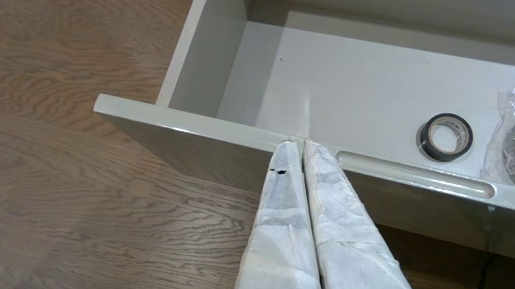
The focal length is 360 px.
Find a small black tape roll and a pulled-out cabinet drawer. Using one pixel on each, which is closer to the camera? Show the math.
Small black tape roll: pixel (448, 120), depth ~ 49.3 cm
Pulled-out cabinet drawer: pixel (296, 68), depth ~ 55.1 cm
Compare the depths: 49.3 < 55.1
Closer to the camera: small black tape roll
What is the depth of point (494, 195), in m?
0.271
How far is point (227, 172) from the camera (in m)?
0.445
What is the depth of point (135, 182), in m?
0.947
